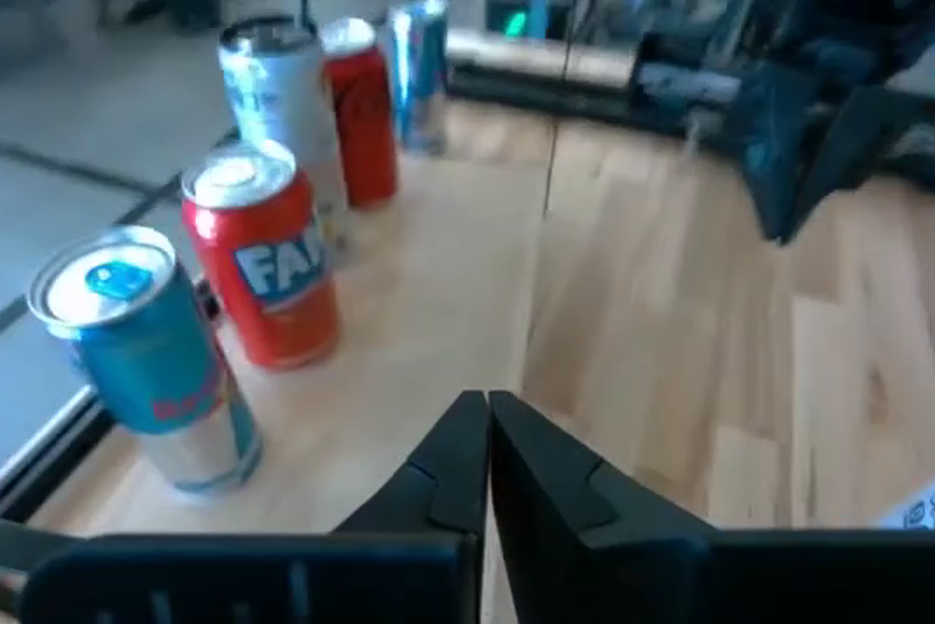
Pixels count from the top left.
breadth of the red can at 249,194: 62 mm
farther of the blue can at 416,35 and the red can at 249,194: The blue can
